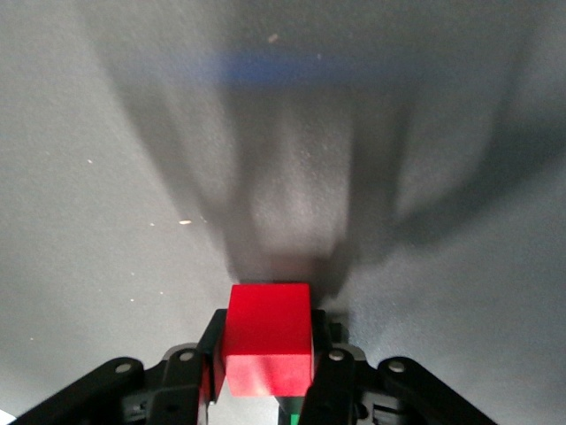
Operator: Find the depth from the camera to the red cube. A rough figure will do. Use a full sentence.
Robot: The camera is separated from the red cube by 5 inches.
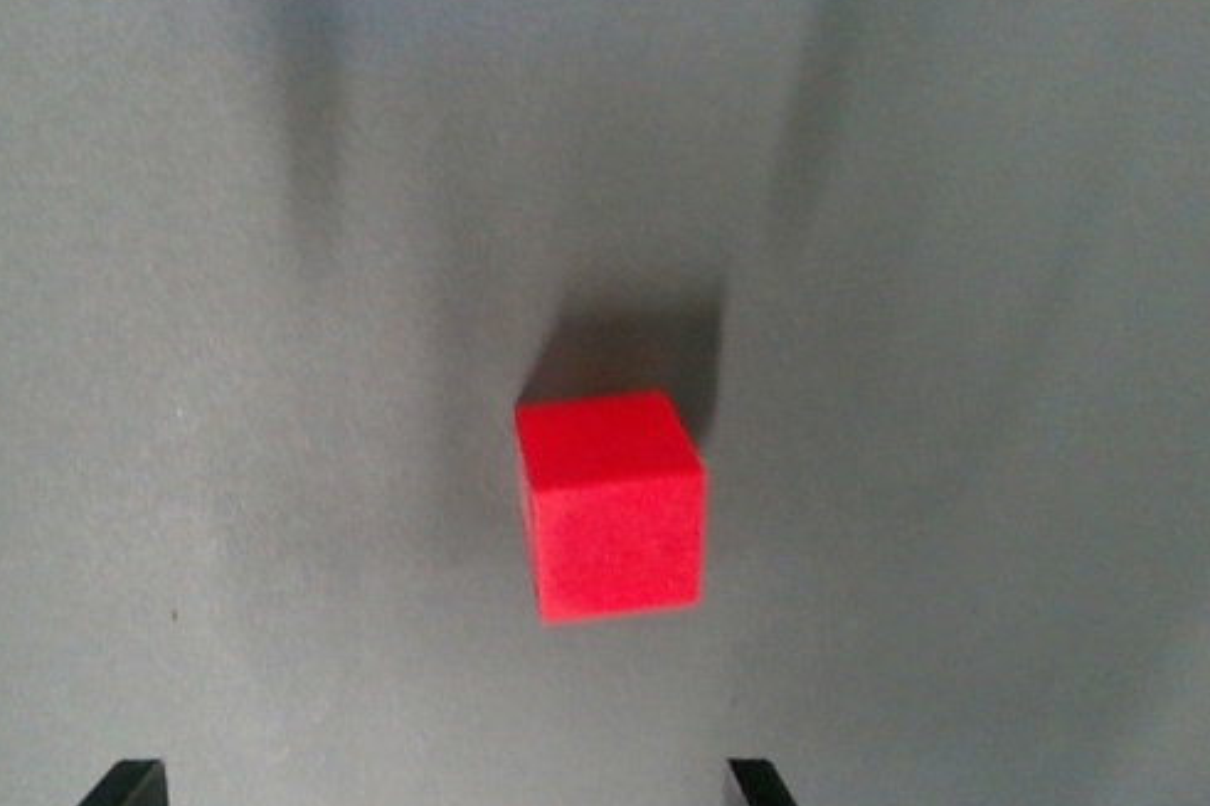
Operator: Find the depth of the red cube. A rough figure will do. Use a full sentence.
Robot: The camera is separated from the red cube by 8 inches.
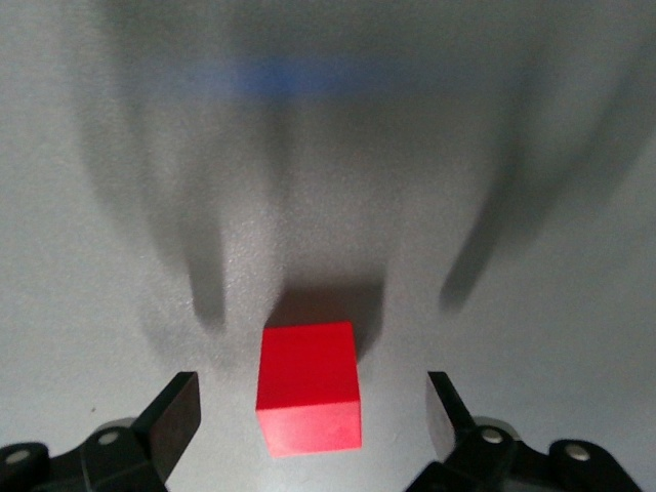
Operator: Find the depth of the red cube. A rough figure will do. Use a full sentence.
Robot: The camera is separated from the red cube by 5 inches.
